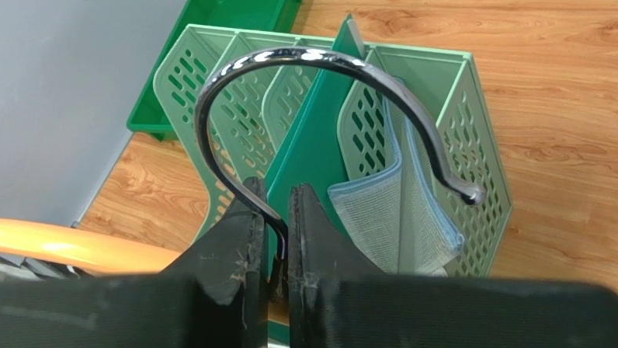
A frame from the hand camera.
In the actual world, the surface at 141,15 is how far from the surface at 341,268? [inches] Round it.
40 in

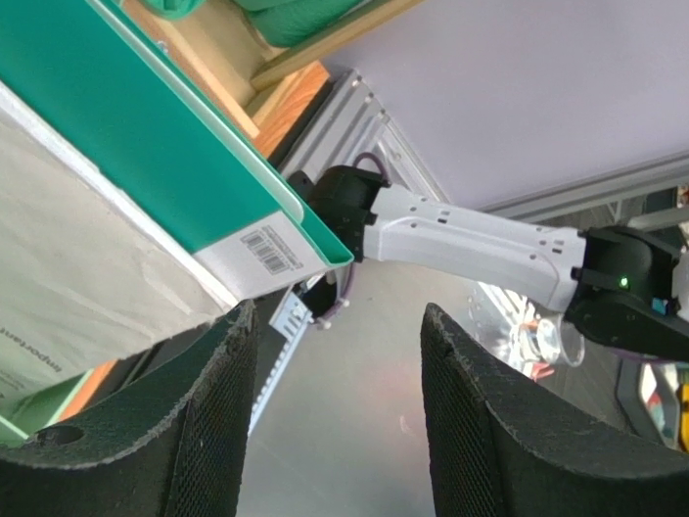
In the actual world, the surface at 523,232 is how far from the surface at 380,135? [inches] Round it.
15 in

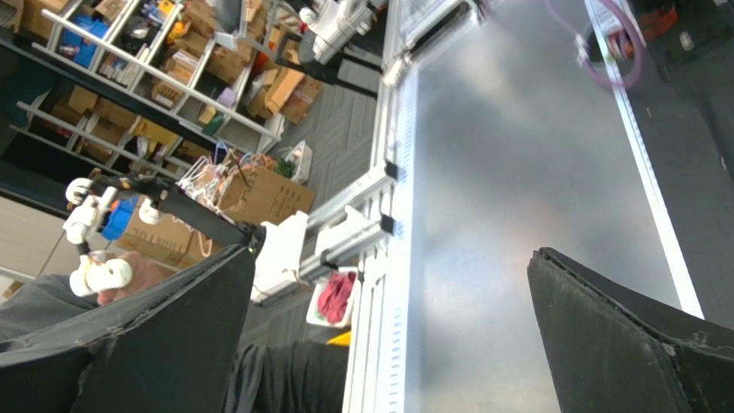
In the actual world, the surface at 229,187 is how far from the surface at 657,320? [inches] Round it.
105 in

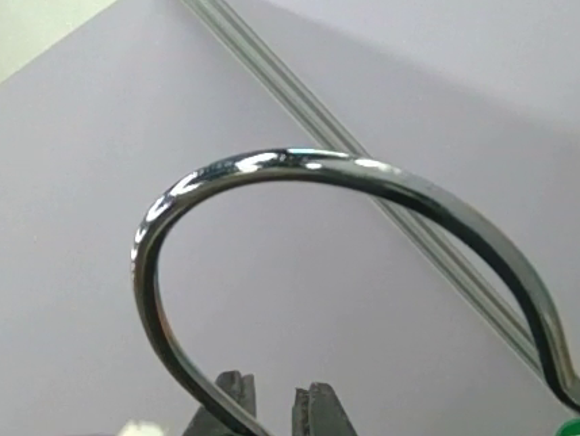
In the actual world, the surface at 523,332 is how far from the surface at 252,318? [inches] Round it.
17 in

